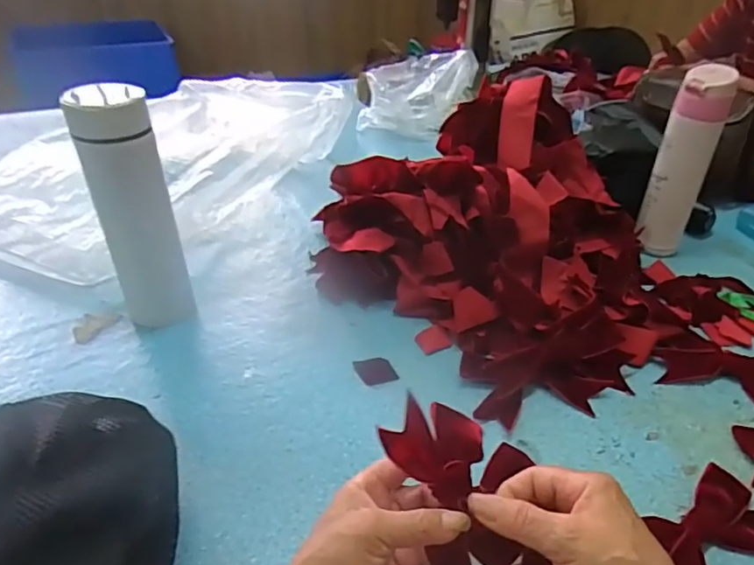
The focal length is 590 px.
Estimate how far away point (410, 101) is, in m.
0.99
